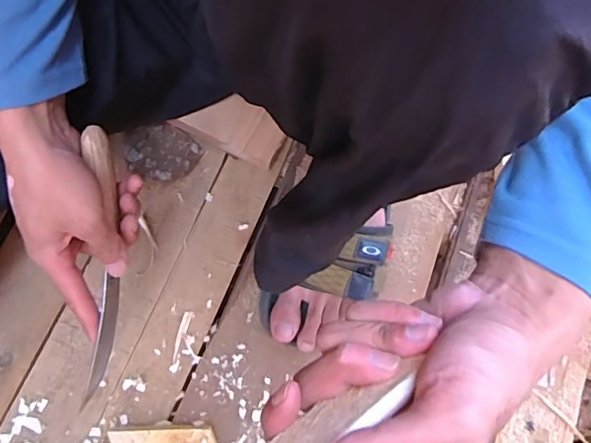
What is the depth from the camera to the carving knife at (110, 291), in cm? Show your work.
Edges: (97, 126), (95, 391)
Actual size parallel to the image plane ≈ 20.7 cm
Size in the image = √((97 - 95)² + (391 - 126)²) = 265 px
Focal length ≈ 510 px
Distance = focal length × actual size / size in the image = 510 × 20.7 / 265 = 39.8 cm
